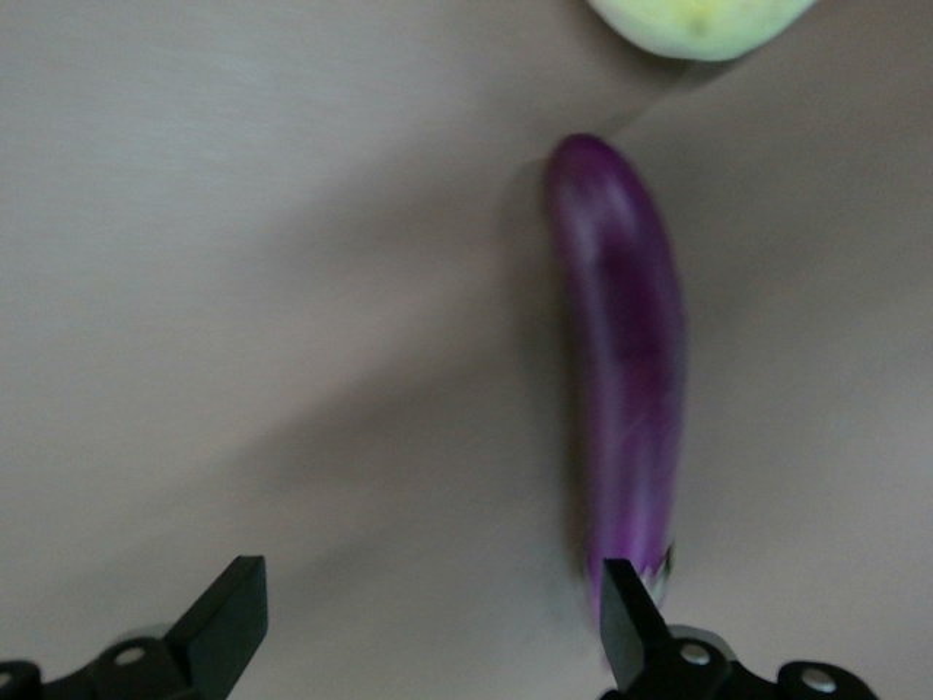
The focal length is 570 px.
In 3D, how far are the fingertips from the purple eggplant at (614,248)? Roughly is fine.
Approx. 120 millimeters

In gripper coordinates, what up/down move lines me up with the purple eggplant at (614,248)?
Up by 96 millimeters

